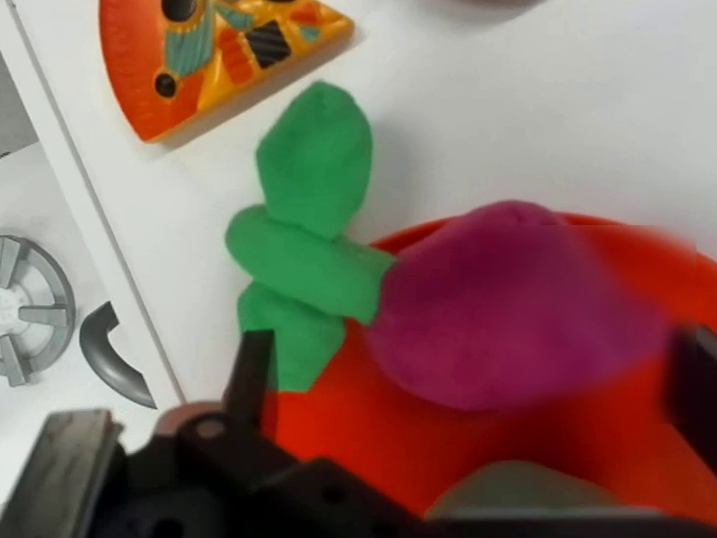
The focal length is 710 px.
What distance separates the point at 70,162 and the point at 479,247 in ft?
0.442

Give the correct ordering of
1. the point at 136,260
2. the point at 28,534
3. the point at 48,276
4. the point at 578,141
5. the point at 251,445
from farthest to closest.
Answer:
the point at 48,276 → the point at 136,260 → the point at 578,141 → the point at 251,445 → the point at 28,534

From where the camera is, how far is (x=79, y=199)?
0.227 metres

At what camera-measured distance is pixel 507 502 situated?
0.576 feet

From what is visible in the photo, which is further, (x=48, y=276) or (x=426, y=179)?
(x=48, y=276)

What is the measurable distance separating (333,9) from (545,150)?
73 millimetres

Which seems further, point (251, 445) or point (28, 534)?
point (251, 445)

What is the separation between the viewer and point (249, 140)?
218 millimetres

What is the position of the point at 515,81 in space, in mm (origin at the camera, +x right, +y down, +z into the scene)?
(45, -53, 204)

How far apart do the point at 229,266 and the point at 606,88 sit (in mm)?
123

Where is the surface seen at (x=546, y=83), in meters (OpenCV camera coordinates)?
(0.053, -0.052, 0.203)

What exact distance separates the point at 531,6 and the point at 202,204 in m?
0.113

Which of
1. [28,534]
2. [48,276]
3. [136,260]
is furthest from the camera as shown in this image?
[48,276]

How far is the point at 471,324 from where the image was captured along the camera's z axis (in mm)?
170

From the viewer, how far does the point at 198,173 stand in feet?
0.728

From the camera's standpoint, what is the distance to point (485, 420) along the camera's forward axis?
210mm

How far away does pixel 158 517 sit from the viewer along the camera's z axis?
10.9 cm

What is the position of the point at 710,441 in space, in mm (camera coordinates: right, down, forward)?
(71, 35, 145)

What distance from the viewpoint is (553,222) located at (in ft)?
0.566

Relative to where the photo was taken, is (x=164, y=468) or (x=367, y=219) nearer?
(x=164, y=468)

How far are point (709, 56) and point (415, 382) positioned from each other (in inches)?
4.67

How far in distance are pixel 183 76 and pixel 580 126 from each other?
11.3cm

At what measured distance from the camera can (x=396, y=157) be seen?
21.2 centimetres
